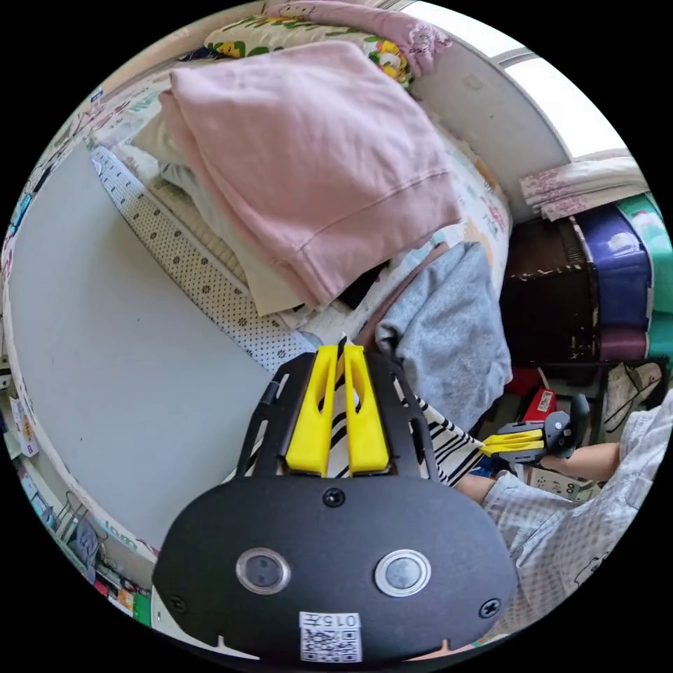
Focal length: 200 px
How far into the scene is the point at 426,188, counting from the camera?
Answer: 17.8 cm.
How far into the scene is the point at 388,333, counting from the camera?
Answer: 24.0 cm.
